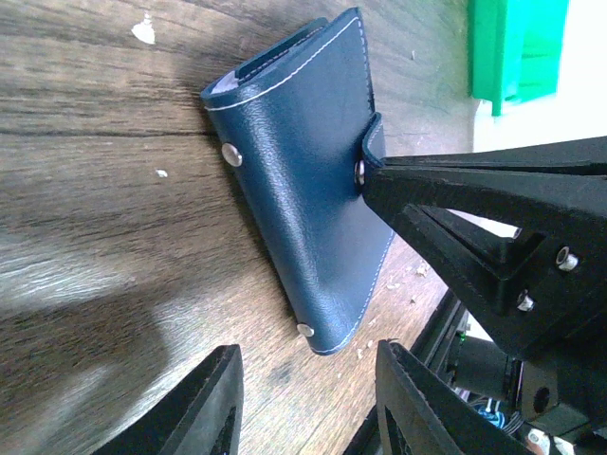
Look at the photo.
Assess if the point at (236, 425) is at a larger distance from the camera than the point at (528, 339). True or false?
false
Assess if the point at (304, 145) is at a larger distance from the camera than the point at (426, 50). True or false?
false
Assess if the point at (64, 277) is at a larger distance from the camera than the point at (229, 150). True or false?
false
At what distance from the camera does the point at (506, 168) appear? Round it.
11 centimetres
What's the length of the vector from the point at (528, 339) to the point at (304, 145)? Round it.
9 centimetres
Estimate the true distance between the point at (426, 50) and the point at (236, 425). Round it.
25 centimetres
